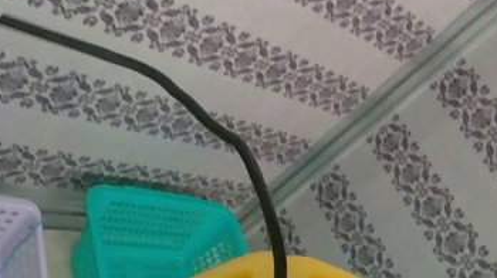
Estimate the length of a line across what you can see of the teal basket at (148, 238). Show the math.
Real size ≈ 20.8 cm
Opposite edges: (73, 262), (208, 202)
Size in the image = √((208 − 73)² + (262 − 202)²) = 148 px
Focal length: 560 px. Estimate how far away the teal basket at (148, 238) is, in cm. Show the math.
Distance from the camera = focal length × real size / size in the image = 560 × 20.8 / 148 = 78.7 cm
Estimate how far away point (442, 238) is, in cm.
79.3
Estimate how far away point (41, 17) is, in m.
0.55
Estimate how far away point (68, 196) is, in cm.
78.0
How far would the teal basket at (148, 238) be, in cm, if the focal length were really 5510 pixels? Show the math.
Distance from the camera = focal length × real size / size in the image = 5510 × 20.8 / 148 = 774.4 cm
